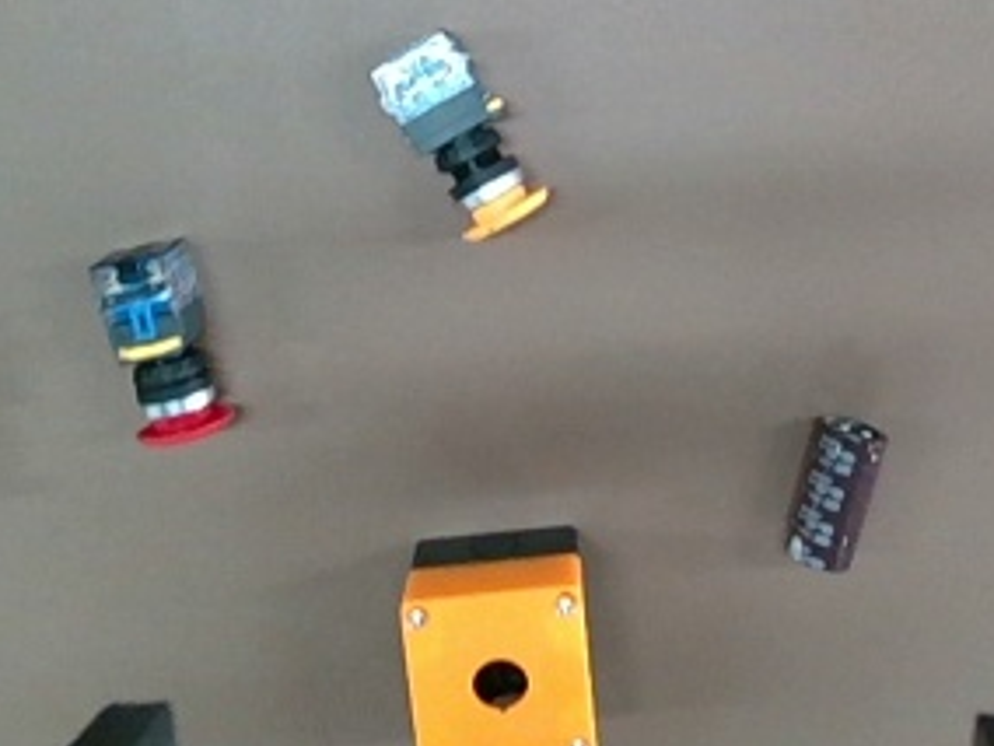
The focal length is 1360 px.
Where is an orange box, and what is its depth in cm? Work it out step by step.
Location: (495, 600)
Opposite edges: (407, 661), (585, 644)
Span in the image = sqrt((585 - 407)^2 + (661 - 644)^2) = 179 px
Actual span ≈ 7.0 cm
Depth = focal length * actual span / span in the image = 1360 * 7.0 / 179 = 53.2 cm
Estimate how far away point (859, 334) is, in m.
0.59
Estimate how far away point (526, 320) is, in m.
0.57
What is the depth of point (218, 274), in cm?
55.6
